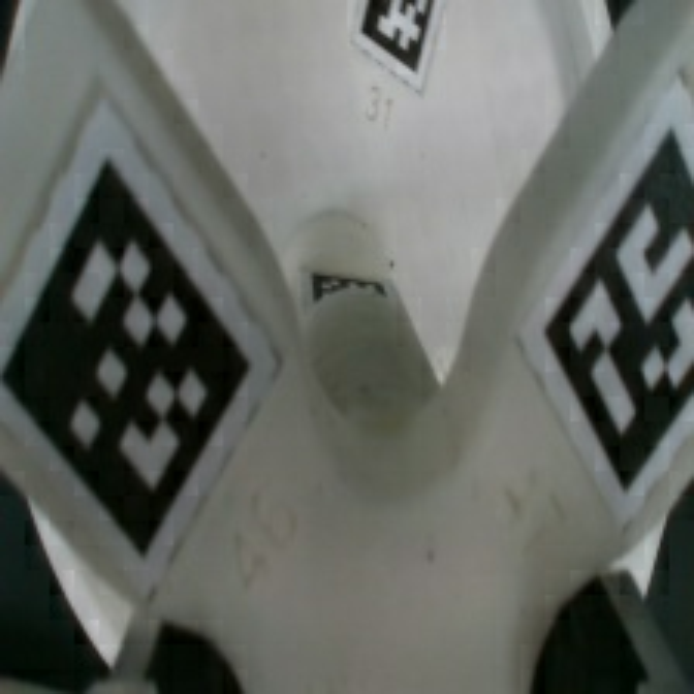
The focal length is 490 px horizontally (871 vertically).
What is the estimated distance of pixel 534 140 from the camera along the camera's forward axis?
0.167 meters

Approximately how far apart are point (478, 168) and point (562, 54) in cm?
3.2

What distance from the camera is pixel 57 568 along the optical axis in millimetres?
157

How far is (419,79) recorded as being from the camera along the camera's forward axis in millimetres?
159

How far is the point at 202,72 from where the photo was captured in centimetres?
15.1

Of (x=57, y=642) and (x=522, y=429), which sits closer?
(x=522, y=429)

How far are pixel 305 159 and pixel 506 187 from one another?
0.227 ft

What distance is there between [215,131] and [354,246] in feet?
0.158

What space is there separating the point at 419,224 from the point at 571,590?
0.351 ft

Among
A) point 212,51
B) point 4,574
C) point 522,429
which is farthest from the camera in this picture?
point 4,574

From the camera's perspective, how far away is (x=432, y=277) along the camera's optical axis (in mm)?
172

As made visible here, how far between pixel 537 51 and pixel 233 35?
3.83 inches

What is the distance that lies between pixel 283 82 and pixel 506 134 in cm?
7.5

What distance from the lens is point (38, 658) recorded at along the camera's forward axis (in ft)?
0.595

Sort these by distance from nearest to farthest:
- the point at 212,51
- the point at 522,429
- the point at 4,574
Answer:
1. the point at 522,429
2. the point at 212,51
3. the point at 4,574

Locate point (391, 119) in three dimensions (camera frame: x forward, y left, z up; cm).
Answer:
(16.1, -1.3, 4.1)

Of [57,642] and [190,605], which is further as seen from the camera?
[57,642]

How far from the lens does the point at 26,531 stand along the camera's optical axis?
0.565ft

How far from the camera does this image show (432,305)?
17.4 centimetres

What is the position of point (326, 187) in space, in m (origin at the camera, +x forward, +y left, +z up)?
(0.162, 0.008, 0.029)

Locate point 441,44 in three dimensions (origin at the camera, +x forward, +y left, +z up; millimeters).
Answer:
(158, -29, 54)

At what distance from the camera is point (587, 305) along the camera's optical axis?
0.060m
